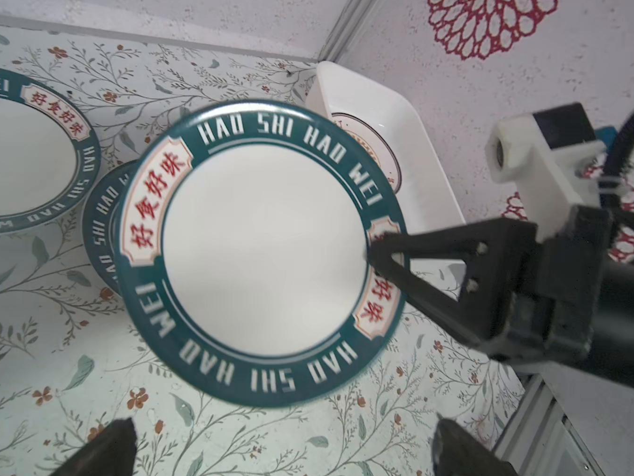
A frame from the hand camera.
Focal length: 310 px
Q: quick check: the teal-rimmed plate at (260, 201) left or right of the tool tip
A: Left.
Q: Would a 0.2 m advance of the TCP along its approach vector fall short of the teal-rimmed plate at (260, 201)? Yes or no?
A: No.
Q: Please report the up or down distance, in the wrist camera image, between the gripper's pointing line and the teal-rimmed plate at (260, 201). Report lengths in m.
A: 0.03 m up.
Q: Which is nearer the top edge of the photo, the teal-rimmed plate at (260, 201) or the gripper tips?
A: The teal-rimmed plate at (260, 201).
